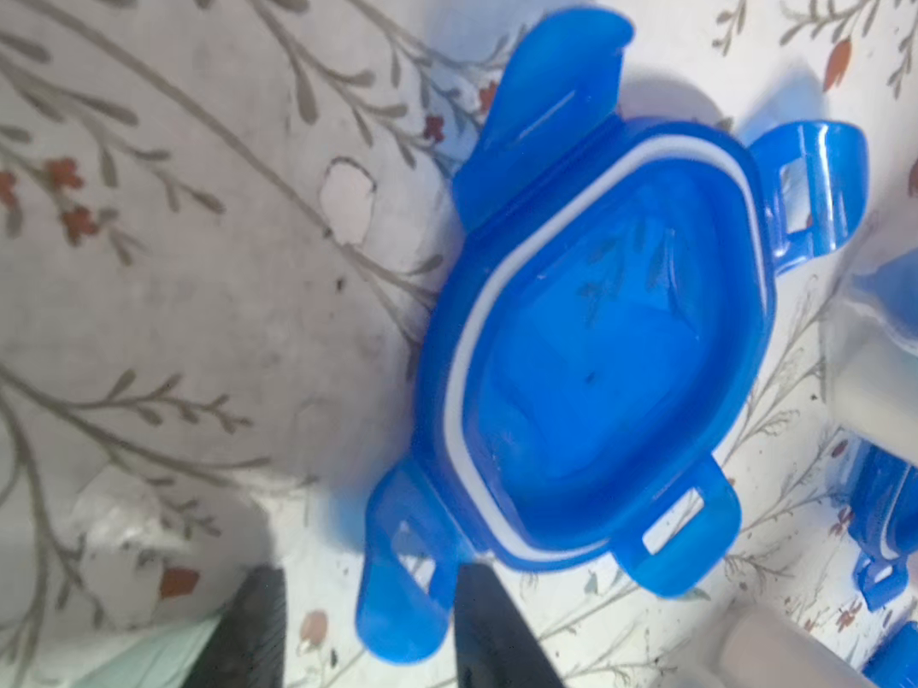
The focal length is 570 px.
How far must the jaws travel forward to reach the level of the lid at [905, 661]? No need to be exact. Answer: 87 millimeters.
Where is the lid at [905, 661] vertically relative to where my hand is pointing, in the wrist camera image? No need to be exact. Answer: 166 millimeters down.
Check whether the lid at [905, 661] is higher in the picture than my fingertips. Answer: No.
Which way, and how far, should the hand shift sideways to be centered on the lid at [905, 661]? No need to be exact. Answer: 226 millimeters to the right.
